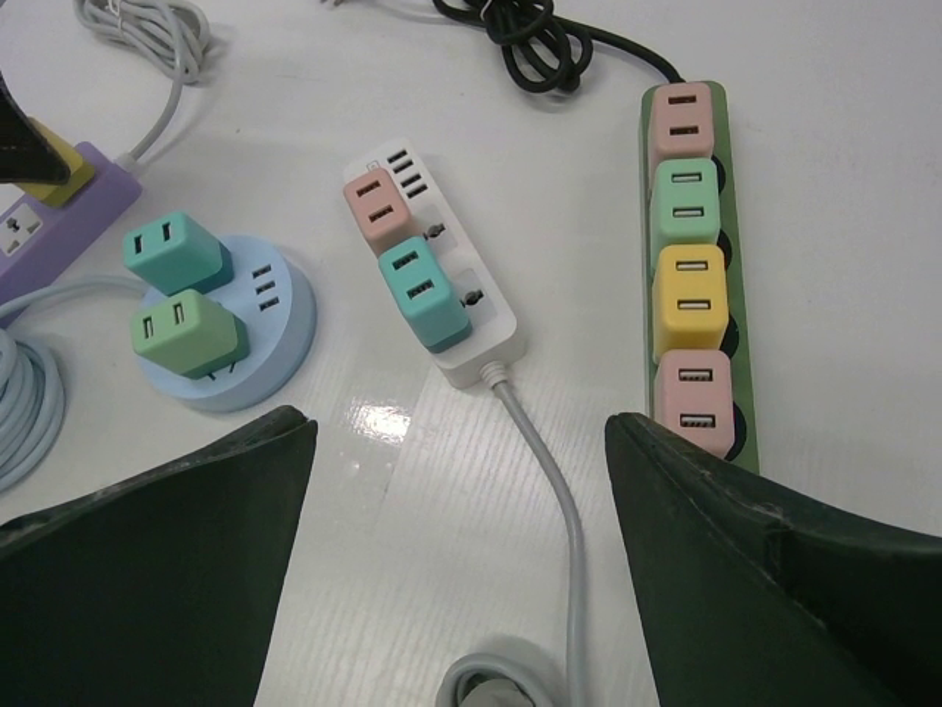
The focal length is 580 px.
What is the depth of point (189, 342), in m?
0.294
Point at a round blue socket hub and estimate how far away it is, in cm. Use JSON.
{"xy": [270, 295], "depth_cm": 33.8}
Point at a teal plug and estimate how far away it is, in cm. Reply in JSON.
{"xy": [420, 286], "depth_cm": 26.4}
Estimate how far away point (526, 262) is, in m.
0.340
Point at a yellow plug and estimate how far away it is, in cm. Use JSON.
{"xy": [692, 305], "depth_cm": 23.1}
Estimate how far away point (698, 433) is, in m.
0.213
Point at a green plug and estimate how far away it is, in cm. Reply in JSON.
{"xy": [187, 335], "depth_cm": 28.8}
